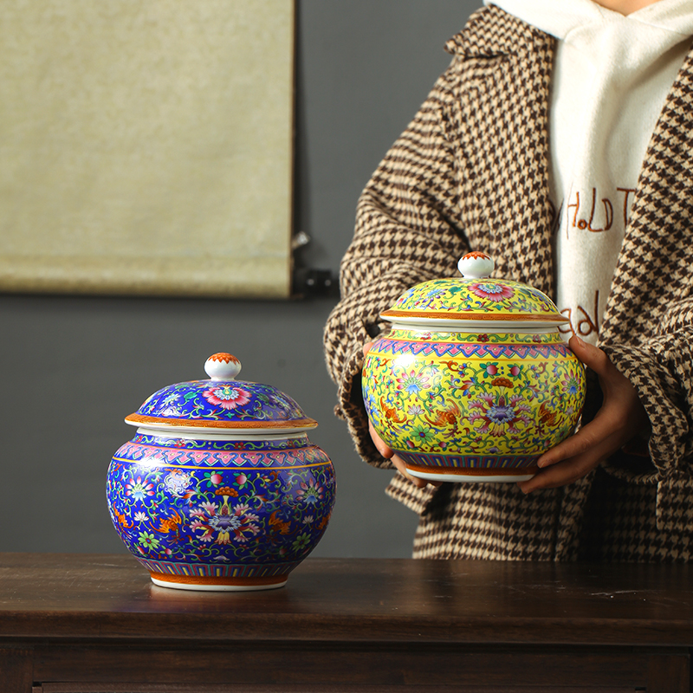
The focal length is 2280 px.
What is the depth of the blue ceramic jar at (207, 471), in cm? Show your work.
Edges: (221, 353), (221, 590)
Real span: about 21.5 cm
Span in pixels = 590 - 353 = 237 px
Distance = focal length * real span / span in pixels = 2280 * 21.5 / 237 = 206.8 cm
